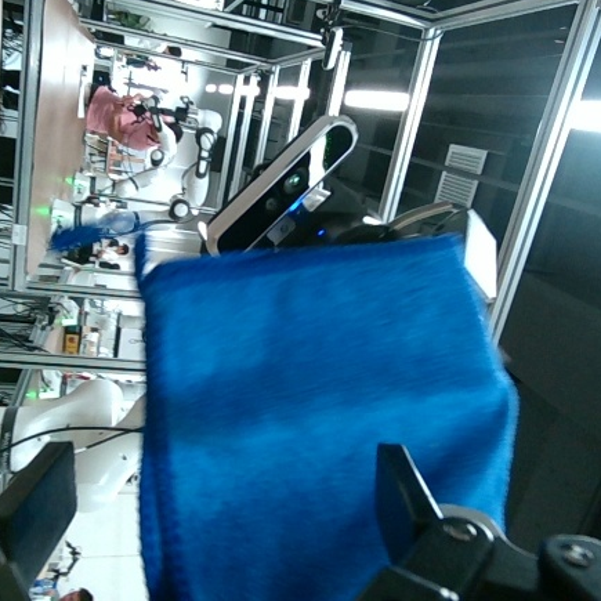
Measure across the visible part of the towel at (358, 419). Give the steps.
Real size ≈ 12.2 cm
Edges: (147, 419), (514, 419)
Size in pixels = 514 − 147 = 367 px
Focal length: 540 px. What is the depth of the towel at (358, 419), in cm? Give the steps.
Depth = focal length × real size / size in pixels = 540 × 12.2 / 367 = 18.0 cm
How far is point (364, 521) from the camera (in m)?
0.17
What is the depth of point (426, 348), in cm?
18.7
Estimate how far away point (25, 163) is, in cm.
218.6
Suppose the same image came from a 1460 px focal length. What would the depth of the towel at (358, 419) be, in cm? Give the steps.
Depth = focal length × real size / size in pixels = 1460 × 12.2 / 367 = 48.5 cm
